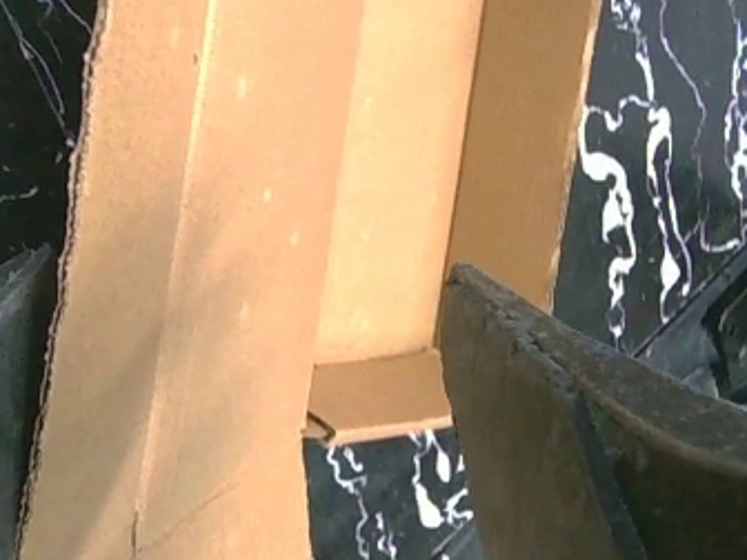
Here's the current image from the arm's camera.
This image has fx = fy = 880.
Q1. Tell me whether the paper box seen at (427, 38) is left or right of the end effector.
A1. Right.

Q2. How far away along the pointing direction is the paper box seen at (427, 38) from the gripper fingertips? Give it in centimetres.
A2. 16.4cm.

